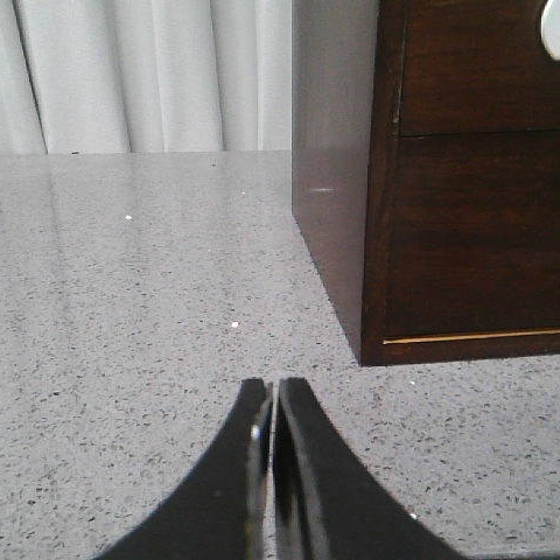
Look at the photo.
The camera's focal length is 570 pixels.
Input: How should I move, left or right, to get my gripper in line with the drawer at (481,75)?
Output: right
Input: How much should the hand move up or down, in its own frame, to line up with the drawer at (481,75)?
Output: 5.8 centimetres up
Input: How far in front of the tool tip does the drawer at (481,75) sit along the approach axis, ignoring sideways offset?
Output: 15.5 centimetres
